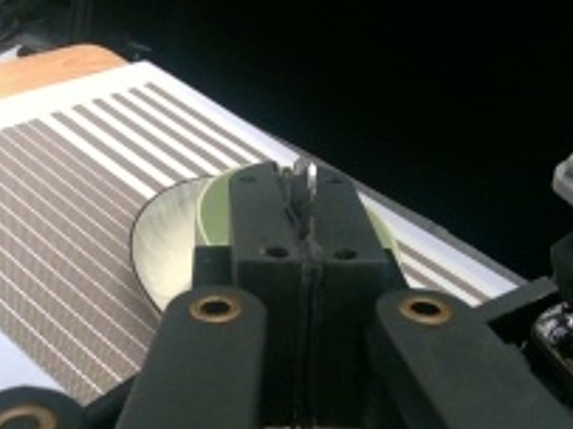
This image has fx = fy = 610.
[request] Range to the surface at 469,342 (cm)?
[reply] Close to 7.2 centimetres.
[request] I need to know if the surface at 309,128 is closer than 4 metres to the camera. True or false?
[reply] true
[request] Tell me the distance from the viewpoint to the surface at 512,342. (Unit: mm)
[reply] It's about 185 millimetres away.
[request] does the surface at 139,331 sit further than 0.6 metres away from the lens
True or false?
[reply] false
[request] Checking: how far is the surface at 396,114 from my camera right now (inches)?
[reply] Close to 52.6 inches.
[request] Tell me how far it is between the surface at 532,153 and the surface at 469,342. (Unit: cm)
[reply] roughly 121.6 centimetres
